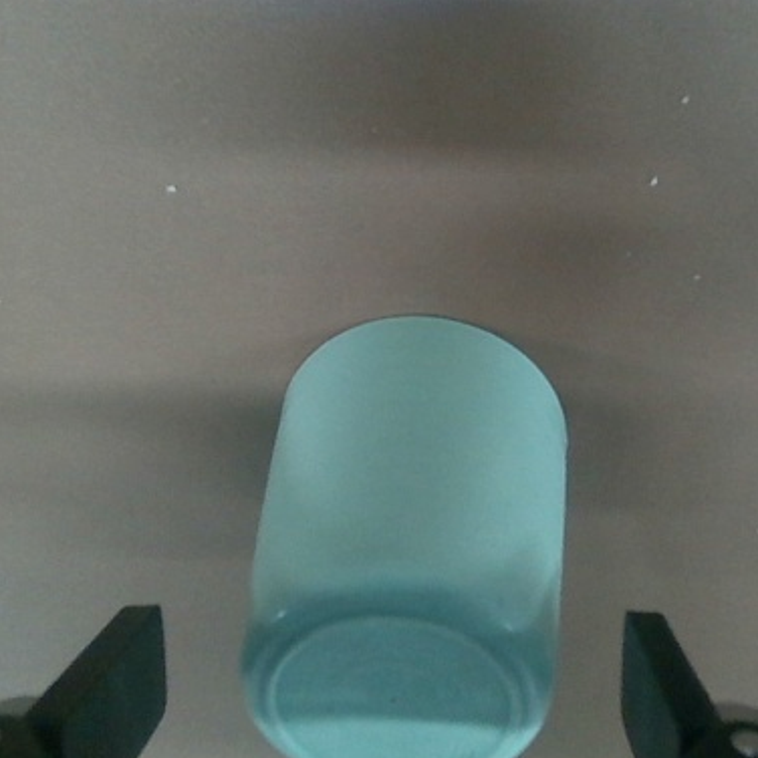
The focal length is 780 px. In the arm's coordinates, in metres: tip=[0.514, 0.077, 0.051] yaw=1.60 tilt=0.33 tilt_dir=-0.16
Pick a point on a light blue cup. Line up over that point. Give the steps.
Light blue cup: pixel (410, 549)
Going straight down, the gripper lands at: (401, 629)
Offset right in the picture ≈ 0.005 m
Offset up in the picture ≈ 0.036 m
Picture right, in the arm's axes = (cos(yaw), sin(yaw)) = (cos(1.60), sin(1.60)) = (-0.029, 1.000)
Picture up, in the arm's axes = (-sin(yaw), cos(yaw)) = (-1.000, -0.029)
Move = offset right * picture right + offset up * picture up = 0.005 * (-0.029, 1.000) + 0.036 * (-1.000, -0.029) = (-0.036, 0.004) m
Target = tip + move = (0.514, 0.077) + (-0.036, 0.004) = (0.478, 0.081) m
Length of the move = sqrt((-0.036)^2 + 0.004^2) = 0.036 m
Lined up before the move (within 0.02 m)? 0.036 >= 0.02, so no
